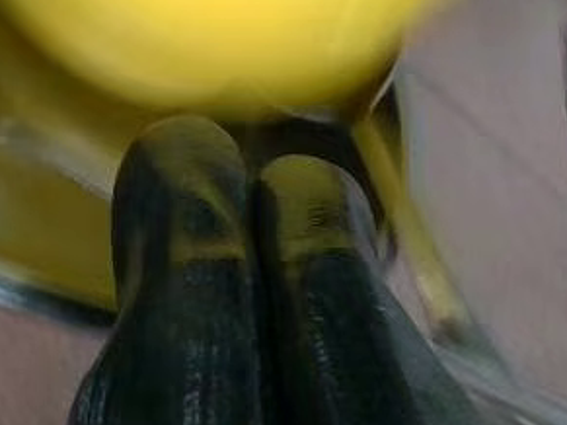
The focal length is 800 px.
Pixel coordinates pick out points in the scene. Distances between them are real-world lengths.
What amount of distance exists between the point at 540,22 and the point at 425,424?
36.5 cm

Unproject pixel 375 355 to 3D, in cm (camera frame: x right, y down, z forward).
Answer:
(0.7, 1.1, 6.4)

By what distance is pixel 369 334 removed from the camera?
0.214ft

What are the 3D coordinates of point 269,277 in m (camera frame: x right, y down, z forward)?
(-0.001, 0.006, 0.074)

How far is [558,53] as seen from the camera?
385 mm

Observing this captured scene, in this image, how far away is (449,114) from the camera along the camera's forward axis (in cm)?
27.6

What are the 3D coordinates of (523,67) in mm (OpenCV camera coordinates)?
(101, -62, 345)

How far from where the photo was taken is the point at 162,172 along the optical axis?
83mm

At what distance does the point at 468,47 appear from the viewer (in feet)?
1.04

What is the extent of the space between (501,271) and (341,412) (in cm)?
19.3

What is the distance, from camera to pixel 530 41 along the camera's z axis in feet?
1.21

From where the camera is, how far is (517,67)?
1.116 ft

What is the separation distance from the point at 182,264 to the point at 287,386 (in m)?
0.01

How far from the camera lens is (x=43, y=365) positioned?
0.13 meters

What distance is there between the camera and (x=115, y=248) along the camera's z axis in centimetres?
8.2
